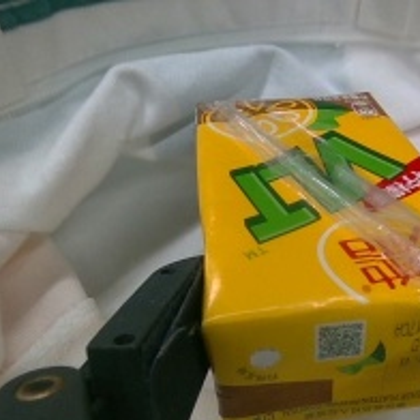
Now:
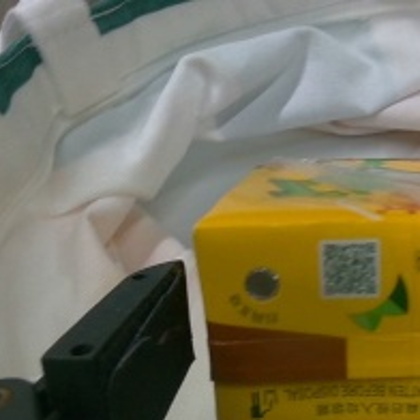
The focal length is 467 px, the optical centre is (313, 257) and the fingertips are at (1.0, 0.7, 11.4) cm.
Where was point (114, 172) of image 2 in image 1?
[2, 204]
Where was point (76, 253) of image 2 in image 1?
out of view
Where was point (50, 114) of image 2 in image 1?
out of view
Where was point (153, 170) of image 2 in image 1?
[55, 204]
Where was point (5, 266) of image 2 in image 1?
out of view
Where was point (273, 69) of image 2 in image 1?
[225, 90]
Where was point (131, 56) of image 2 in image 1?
[47, 58]
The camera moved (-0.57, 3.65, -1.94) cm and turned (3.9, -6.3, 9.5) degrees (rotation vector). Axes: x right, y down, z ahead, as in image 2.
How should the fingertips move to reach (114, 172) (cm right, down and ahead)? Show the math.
Same point in image 1: (2, 204)
Lens distortion: small
With the camera's turn undone = (2, 204) rotated by (-3.9, 6.3, -9.5) degrees = (70, 283)
Disparity in y = 283 - 172 = 111 px
Pixels from centre = 283 - 257 = 26 px
Depth = (focal length × move down - pixels from centre × move ahead) / disparity = (467 × 3.65 - 26 × (-1.94)) / 111 = (1704.55 - (-50.44)) / 111 = 1754.99 / 111 = 15.8 cm
Right of the camera = (x - centre x) × depth / focal length = (114 - 313) × 15.8 / 467 = -6.7 cm
Down from the camera = (y - centre y) × depth / focal length = (172 - 257) × 15.8 / 467 = -2.9 cm
Offset = (right, down, depth) - fingertips = (-6.7, -2.9, 15.8) - (1.0, 0.7, 11.4) = (-7.7, -3.6, 4.4) cm
Would the fingertips close on that exact spot? no
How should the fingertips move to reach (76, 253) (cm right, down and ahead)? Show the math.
Same point in image 1: out of view, so can't triangulate
Depth ≈ 14.5 cm
Right of the camera = (x - centre x) × depth / focal length = (76 - 313) × 14.5 / 467 = -7.4 cm
Down from the camera = (y - centre y) × depth / focal length = (253 - 257) × 14.5 / 467 = -0.1 cm
Offset = (right, down, depth) - fingertips = (-7.4, -0.1, 14.5) - (1.0, 0.7, 11.4) = (-8.4, -0.8, 3.1) cm
Would the fingertips close on that exact spot? no
